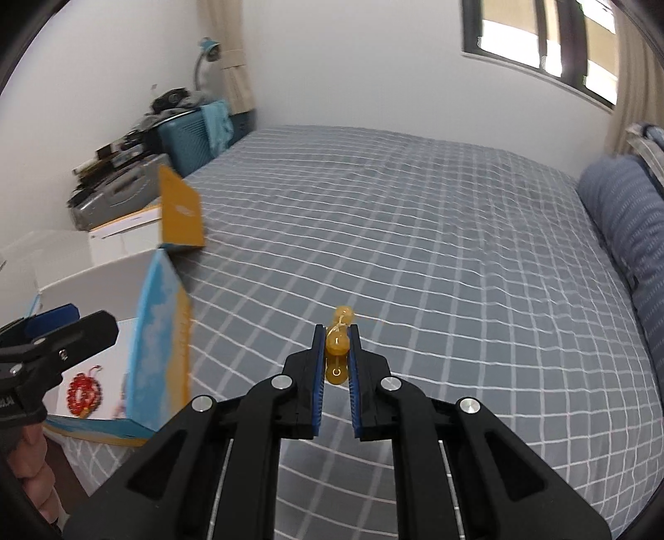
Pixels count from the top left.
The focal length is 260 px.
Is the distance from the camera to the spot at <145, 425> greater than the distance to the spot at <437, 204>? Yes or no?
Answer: no
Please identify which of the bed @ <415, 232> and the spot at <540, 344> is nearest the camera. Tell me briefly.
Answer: It looks like the spot at <540, 344> is nearer.
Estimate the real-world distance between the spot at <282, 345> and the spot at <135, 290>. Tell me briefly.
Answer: That's roughly 251 mm.
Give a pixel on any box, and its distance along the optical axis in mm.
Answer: <162, 332>, 239 mm
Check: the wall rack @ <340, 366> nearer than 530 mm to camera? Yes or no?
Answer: I'd need a view that shows the wall rack, and this one doesn't.
